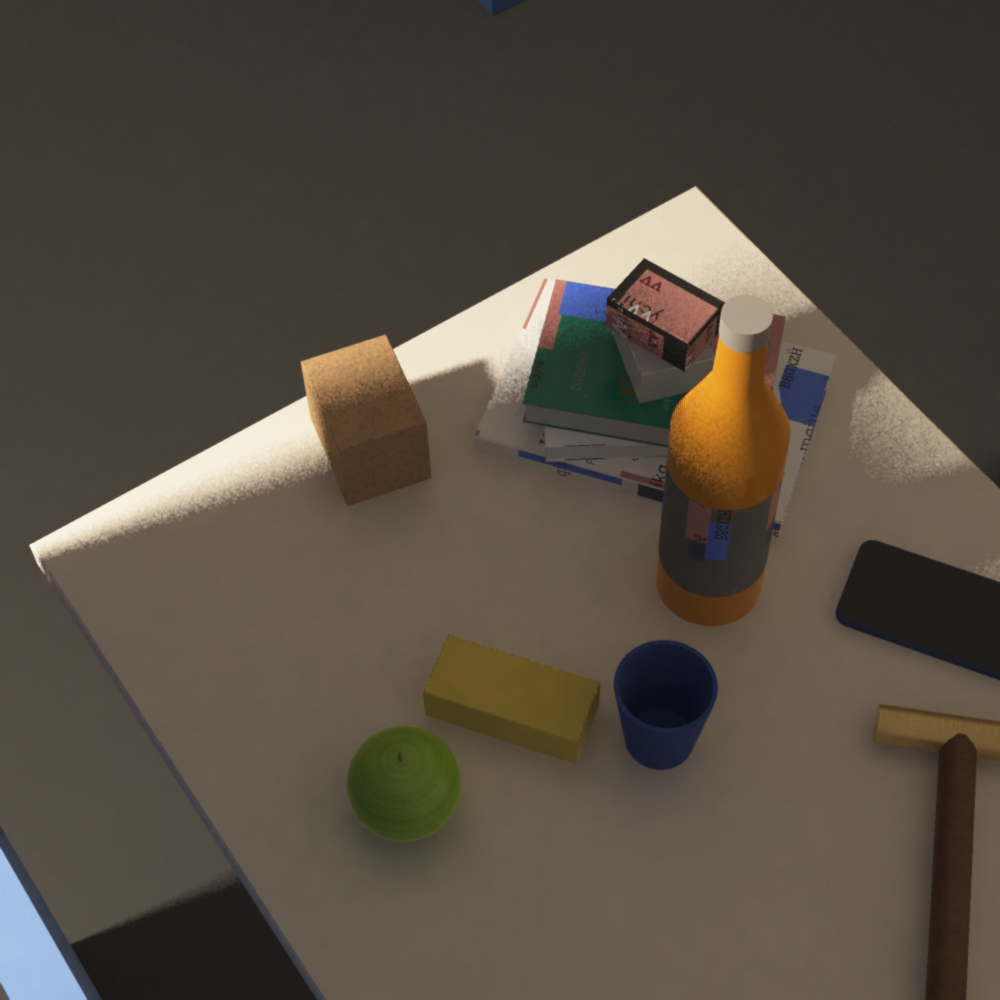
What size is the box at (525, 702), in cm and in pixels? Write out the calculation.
Actual size ≈ 11.3 cm
Opposite edges: (431, 672), (591, 724)
Size in pixels = √((591 - 431)² + (724 - 672)²) = 168 px
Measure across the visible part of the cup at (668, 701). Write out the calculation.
Actual size ≈ 8.5 cm
Opposite edges: (655, 641), (682, 762)
Size in pixels = √((682 - 655)² + (762 - 641)²) = 124 px
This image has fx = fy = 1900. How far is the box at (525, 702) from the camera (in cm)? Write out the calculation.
Depth = focal length · actual size / size in pixels = 1900 · 11.3 / 168 = 127.8 cm
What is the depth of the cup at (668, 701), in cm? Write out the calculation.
Depth = focal length · actual size / size in pixels = 1900 · 8.5 / 124 = 130.2 cm
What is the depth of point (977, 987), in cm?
119.0
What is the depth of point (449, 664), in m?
1.284
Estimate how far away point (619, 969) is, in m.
1.200
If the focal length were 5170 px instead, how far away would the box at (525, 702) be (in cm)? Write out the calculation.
Depth = focal length · actual size / size in pixels = 5170 · 11.3 / 168 = 347.7 cm
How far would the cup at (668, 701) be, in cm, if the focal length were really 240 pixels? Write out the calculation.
Depth = focal length · actual size / size in pixels = 240 · 8.5 / 124 = 16.5 cm
